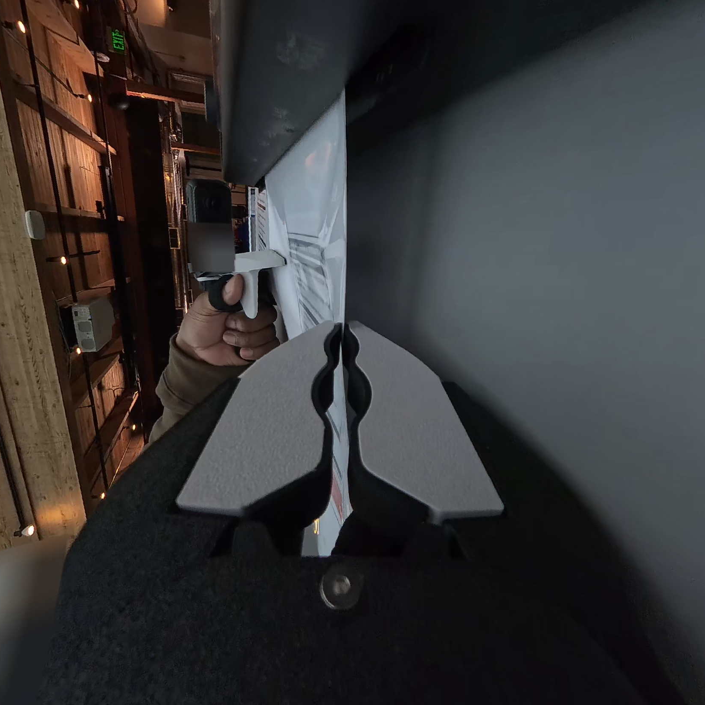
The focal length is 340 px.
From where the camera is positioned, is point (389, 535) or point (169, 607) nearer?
point (169, 607)

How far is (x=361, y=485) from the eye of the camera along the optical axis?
0.236ft

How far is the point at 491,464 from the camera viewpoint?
75mm

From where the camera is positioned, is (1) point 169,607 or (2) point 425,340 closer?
(1) point 169,607

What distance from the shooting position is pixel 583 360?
0.07 meters

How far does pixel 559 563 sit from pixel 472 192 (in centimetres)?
8.7

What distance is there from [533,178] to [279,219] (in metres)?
0.21

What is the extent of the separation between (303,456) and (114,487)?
0.04m

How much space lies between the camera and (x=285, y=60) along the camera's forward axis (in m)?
0.08

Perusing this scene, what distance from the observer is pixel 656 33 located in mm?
54

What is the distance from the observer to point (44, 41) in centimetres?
454.0

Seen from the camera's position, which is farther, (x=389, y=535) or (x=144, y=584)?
(x=389, y=535)

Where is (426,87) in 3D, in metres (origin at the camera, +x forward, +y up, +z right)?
(0.111, 0.086, 0.024)

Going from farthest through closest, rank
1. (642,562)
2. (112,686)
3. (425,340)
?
(425,340) > (642,562) > (112,686)

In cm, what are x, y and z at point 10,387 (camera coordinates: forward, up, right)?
(335.1, -35.1, -343.6)

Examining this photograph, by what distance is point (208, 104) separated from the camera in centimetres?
28.5

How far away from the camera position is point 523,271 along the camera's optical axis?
0.08 m

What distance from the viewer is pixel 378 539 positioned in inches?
5.58

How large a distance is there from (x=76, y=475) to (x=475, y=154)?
16.778 ft

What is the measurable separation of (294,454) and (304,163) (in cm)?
14.3

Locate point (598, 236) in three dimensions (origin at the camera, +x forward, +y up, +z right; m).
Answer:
(0.064, 0.021, 0.045)

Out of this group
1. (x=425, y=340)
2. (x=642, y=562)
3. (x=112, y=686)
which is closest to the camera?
(x=112, y=686)

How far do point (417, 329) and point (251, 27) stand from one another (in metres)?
0.09
